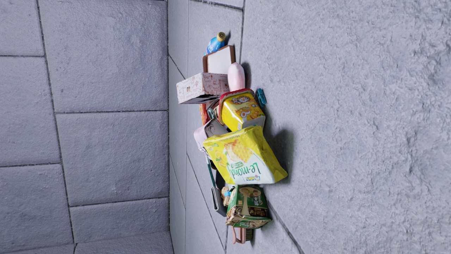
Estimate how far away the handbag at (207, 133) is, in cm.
122.1
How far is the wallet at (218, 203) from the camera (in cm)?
131.5
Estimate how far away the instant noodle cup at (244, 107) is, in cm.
94.6
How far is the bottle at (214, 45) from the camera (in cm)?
127.9
